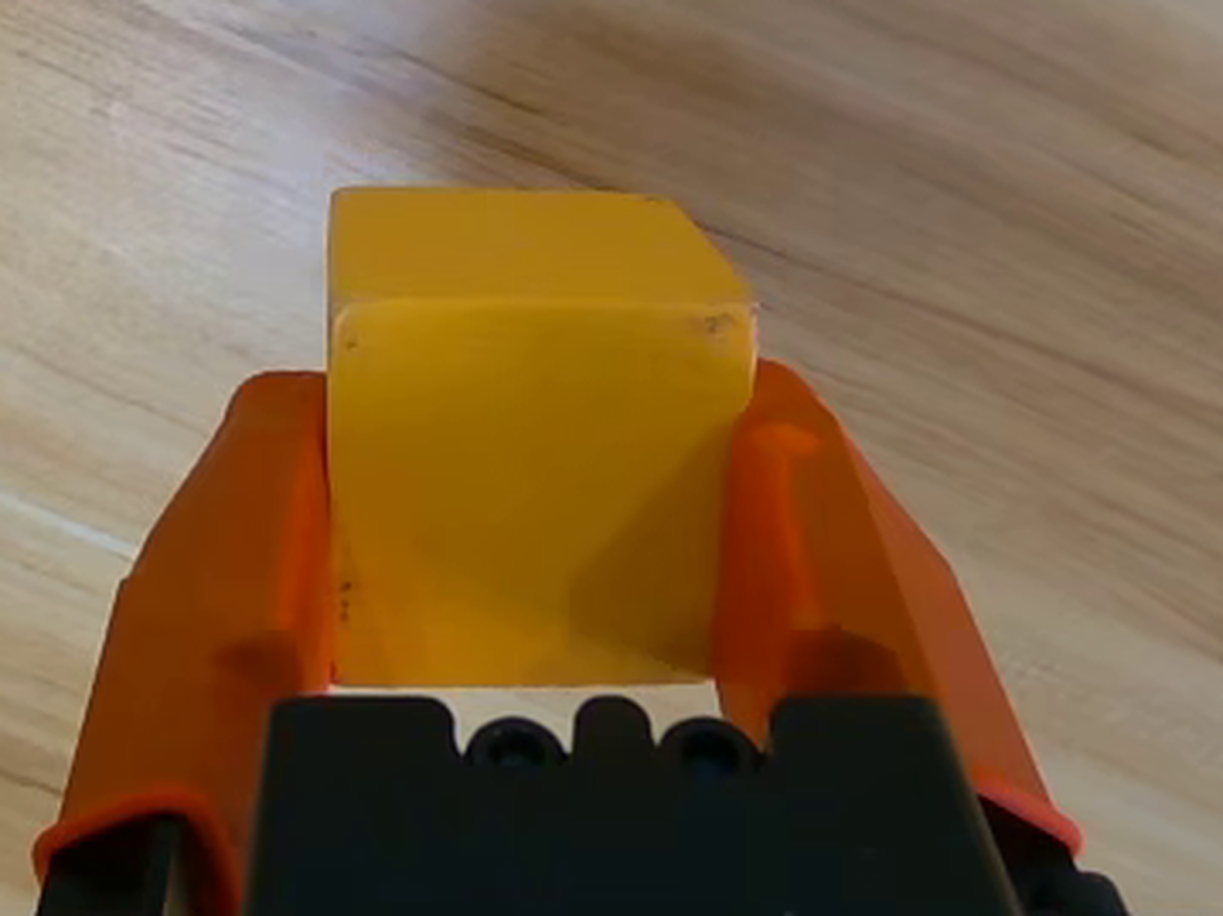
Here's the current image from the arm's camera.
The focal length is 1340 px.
Q1. Let's figure out how wide the yellow cube is. A rough figure will do.
A1. 4 cm.

Q2. I'd like the distance from the camera to the yellow cube. A rough figure will do.
A2. 12 cm.

